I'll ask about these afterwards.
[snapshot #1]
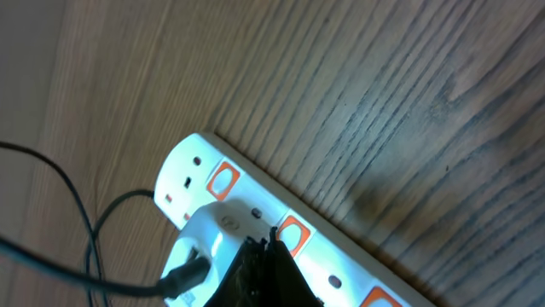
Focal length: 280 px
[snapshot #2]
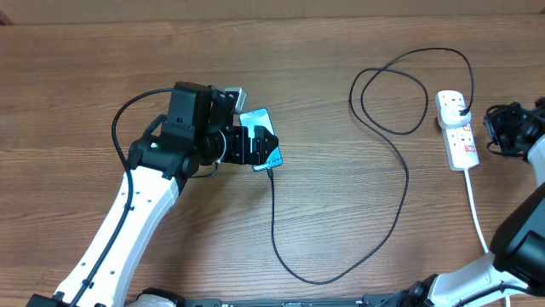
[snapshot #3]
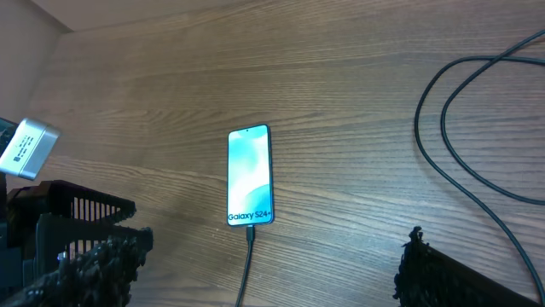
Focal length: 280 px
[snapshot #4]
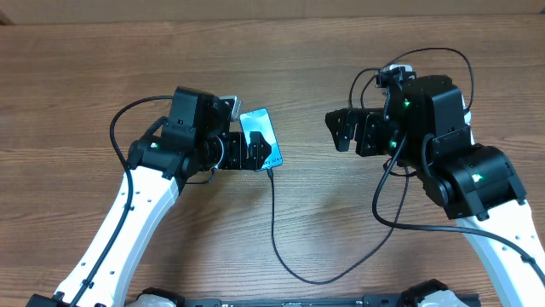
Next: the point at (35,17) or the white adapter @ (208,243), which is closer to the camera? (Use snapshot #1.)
the white adapter @ (208,243)
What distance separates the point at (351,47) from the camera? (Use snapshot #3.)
45.2 cm
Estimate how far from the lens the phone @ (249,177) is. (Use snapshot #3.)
43.3 cm
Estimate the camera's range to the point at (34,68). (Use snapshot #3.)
79.6 cm
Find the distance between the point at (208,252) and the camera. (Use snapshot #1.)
13.2 cm
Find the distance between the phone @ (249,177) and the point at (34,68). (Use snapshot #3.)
80.9 cm
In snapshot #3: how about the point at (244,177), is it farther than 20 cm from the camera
yes
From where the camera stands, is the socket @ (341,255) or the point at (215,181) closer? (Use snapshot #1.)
the socket @ (341,255)
